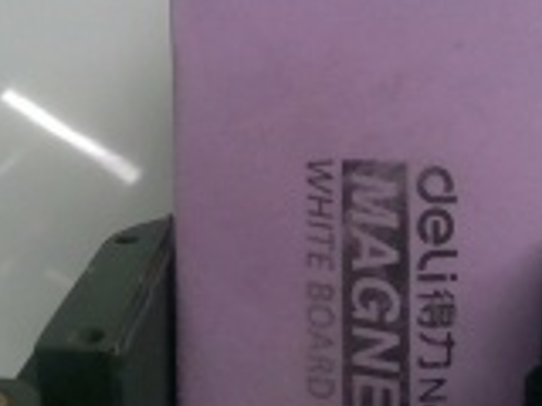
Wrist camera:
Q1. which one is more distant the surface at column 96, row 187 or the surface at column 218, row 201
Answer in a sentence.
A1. The surface at column 96, row 187 is the more distant one.

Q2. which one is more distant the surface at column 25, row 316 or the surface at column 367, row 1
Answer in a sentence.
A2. The surface at column 25, row 316 is the more distant one.

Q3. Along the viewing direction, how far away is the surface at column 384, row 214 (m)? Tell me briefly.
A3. Roughly 0.082m from the viewpoint.

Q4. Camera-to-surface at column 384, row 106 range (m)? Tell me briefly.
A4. 0.082m, roughly.

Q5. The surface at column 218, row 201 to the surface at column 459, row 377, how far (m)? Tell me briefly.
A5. Best guess: 0.034m.

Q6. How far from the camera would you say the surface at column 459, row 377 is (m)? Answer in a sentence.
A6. It's roughly 0.083m from the lens.

